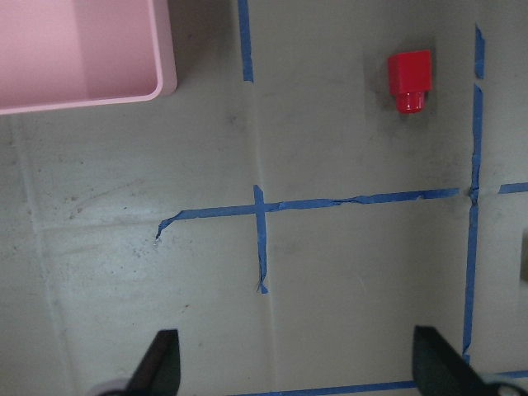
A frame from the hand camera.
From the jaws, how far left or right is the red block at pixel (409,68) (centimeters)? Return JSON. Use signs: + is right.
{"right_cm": 12.4}
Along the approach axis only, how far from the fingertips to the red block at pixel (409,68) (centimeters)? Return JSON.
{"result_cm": 22.2}
